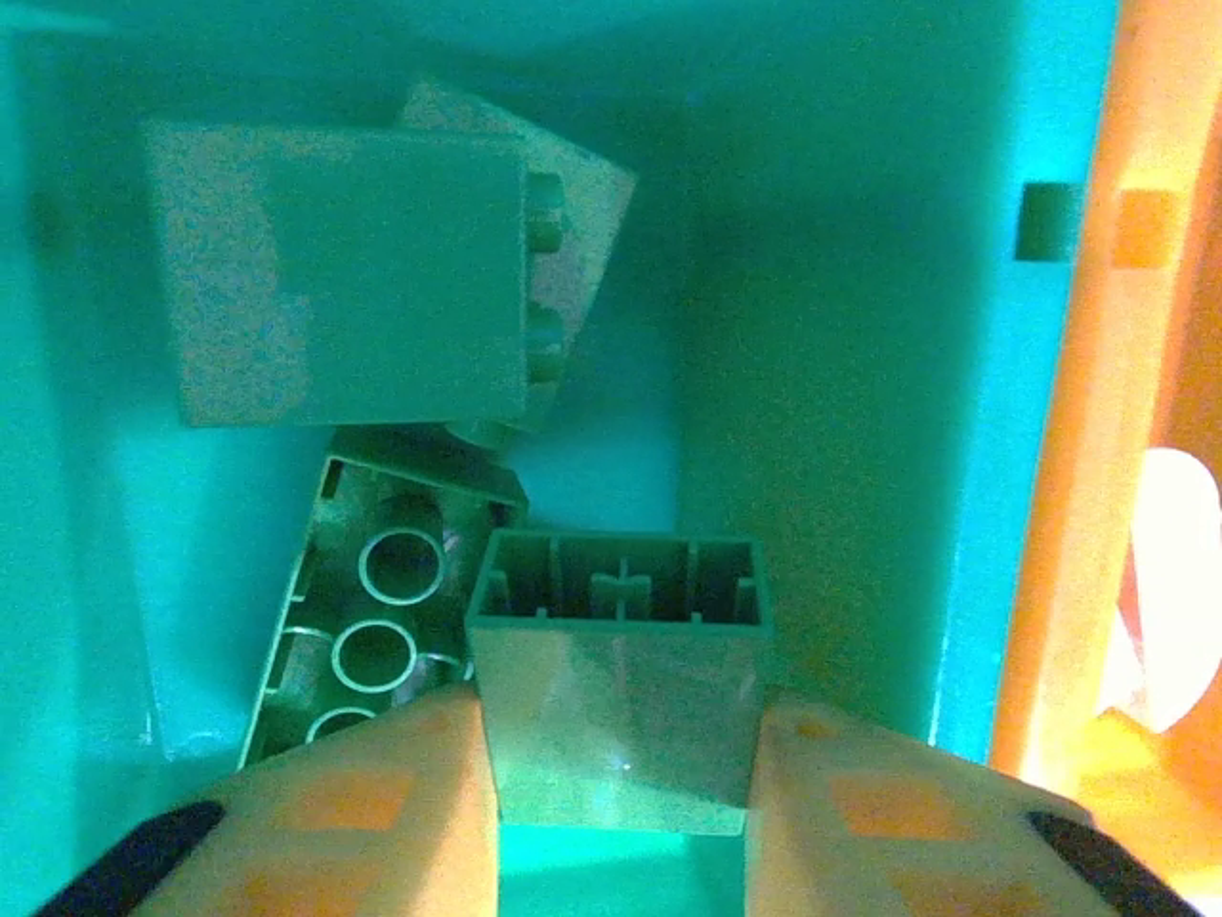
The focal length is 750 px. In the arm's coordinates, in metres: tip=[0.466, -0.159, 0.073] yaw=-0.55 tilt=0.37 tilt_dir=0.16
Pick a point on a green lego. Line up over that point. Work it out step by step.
Green lego: at (621, 669)
Going straight down, the gripper lands at: (621, 730)
Gap right in the image ~ -0.004 m
Gap up in the image ~ 0.015 m
Image right, in the arm's axes = (cos(yaw), sin(yaw)) = (cos(-0.55), sin(-0.55)) = (0.853, -0.523)
Image up, in the arm's axes = (-sin(yaw), cos(yaw)) = (0.523, 0.853)
Move = gap right * image right + gap up * image up = -0.004 * (0.853, -0.523) + 0.015 * (0.523, 0.853) = (0.004, 0.015) m
Goal = tip + move = (0.466, -0.159) + (0.004, 0.015) = (0.470, -0.144) m
Distance to move = sqrt(0.004**2 + 0.015**2) = 0.016 m
Lined up before the move (within 0.02 m)? 0.016 < 0.02, so yes
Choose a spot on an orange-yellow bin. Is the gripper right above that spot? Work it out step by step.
Orange-yellow bin: at (1087, 478)
Going straight down, the gripper lands at: (621, 730)
Gap right in the image ~ 0.047 m
Gap up in the image ~ 0.035 m
Image right, in the arm's axes = (cos(yaw), sin(yaw)) = (cos(-0.55), sin(-0.55)) = (0.853, -0.523)
Image up, in the arm's axes = (-sin(yaw), cos(yaw)) = (0.523, 0.853)
Move = gap right * image right + gap up * image up = 0.047 * (0.853, -0.523) + 0.035 * (0.523, 0.853) = (0.058, 0.005) m
Goal = tip + move = (0.466, -0.159) + (0.058, 0.005) = (0.524, -0.154) m
Distance to move = sqrt(0.058**2 + 0.005**2) = 0.058 m
Lined up (within 0.02 m)? 0.058 >= 0.02, so no
